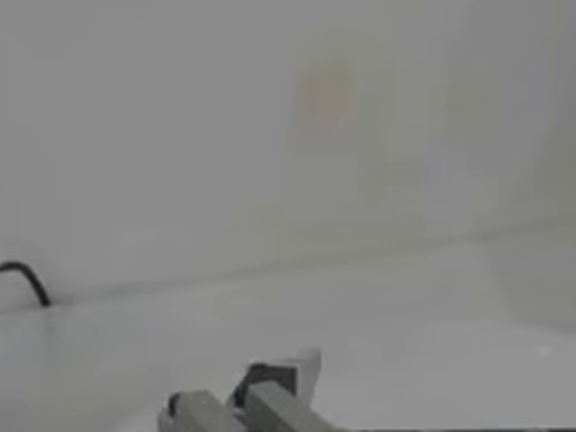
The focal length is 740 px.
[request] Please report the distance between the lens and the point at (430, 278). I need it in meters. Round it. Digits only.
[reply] 0.54
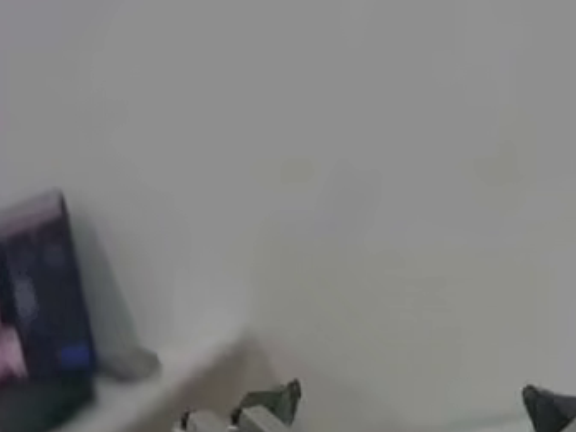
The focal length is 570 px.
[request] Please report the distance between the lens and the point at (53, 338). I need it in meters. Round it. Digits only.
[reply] 0.85
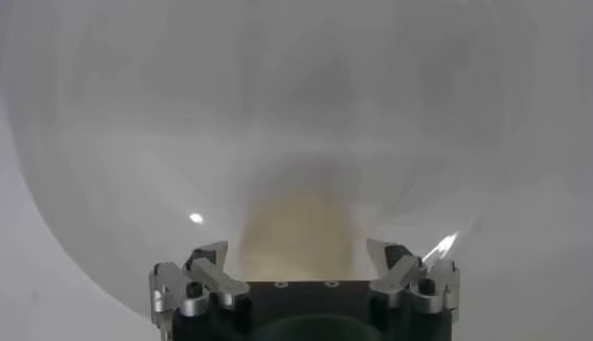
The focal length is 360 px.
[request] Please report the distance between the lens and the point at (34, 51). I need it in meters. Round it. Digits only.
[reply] 0.20
